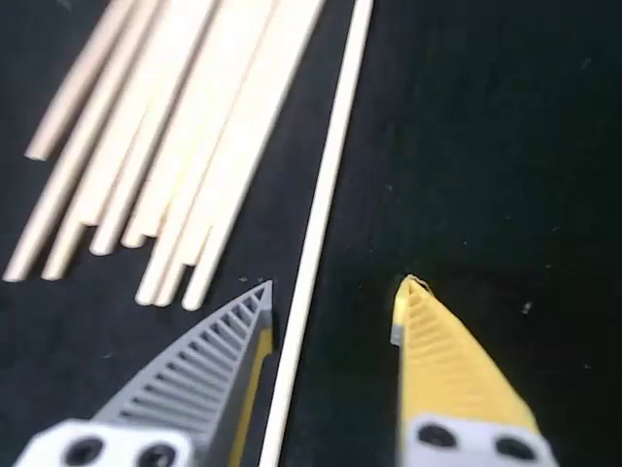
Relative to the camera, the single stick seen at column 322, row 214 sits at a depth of 150mm.
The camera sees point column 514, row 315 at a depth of 140mm.
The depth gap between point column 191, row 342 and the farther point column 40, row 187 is 62mm.
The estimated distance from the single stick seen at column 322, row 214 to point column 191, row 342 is 65mm.
